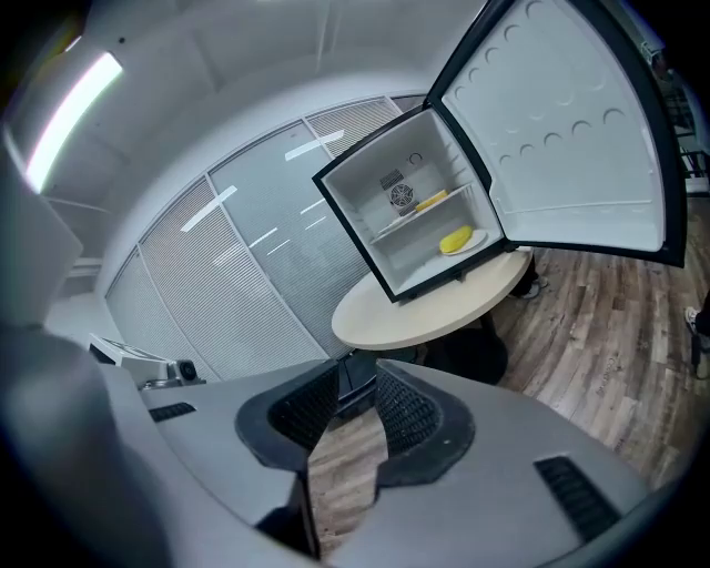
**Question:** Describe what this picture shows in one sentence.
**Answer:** A gripper's wide-angle camera view shows an open mini fridge with yellow items inside, standing on a round table in a room with a wood-look floor.

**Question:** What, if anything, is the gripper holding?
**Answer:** The gripper is not holding anything.

**Question:** Where along the depth axis is the corn located at x=454, y=241, counting from the camera? Use a full sentence.
**Answer:** The photo places the corn located at x=454, y=241 at a depth of 46.2 centimeters.

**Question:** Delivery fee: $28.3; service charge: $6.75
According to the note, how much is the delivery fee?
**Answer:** $28.3

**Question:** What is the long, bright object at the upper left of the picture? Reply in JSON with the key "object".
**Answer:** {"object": "ceiling light"}

